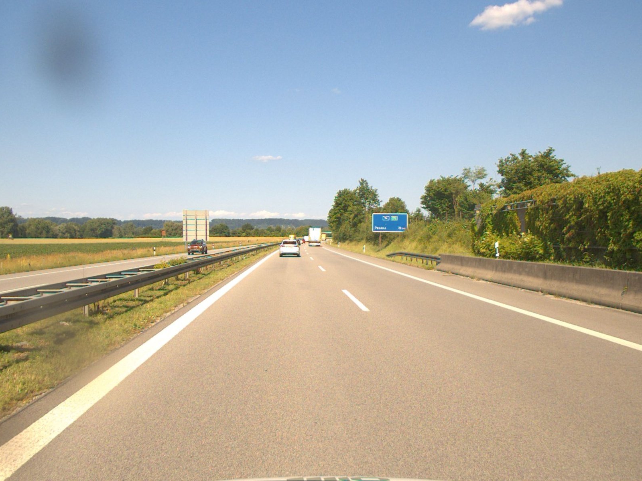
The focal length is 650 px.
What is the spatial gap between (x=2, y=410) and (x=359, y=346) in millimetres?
4879

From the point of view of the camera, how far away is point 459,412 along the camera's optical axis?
5.72m

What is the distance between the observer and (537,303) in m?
16.4

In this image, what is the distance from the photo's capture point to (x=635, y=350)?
937 centimetres

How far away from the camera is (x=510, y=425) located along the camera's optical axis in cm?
547

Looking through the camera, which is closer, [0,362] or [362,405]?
[362,405]

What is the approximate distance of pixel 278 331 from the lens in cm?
1072

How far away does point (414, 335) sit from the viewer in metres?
10.4

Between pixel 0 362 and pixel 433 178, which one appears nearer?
pixel 0 362

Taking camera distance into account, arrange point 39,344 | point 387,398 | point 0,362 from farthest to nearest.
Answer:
point 39,344 → point 0,362 → point 387,398

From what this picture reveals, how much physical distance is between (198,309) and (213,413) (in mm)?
8276

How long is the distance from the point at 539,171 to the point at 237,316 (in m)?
33.8

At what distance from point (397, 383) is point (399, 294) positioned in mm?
11636

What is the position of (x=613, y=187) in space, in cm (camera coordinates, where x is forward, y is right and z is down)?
(1959, 872, -152)

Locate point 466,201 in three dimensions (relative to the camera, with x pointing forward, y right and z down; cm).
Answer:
(5570, 1241, -317)

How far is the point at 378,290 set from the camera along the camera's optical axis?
63.2 feet

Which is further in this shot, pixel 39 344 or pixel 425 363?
pixel 39 344

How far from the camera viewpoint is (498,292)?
1965cm

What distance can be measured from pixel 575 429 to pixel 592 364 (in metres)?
3.18

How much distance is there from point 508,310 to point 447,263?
18999 millimetres

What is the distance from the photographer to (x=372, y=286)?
21128mm

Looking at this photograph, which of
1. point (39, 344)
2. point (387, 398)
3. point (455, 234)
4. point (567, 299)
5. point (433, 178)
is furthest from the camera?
point (433, 178)

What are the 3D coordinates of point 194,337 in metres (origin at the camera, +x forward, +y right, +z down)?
(9.93, -1.96, 1.42)
